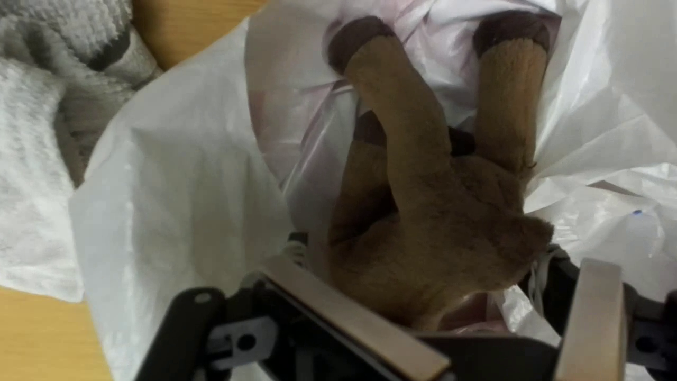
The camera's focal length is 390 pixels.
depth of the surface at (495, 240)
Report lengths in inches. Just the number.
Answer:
5.7
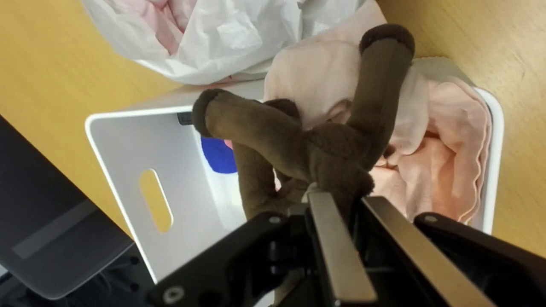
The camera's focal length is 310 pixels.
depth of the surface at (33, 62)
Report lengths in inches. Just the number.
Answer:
22.5
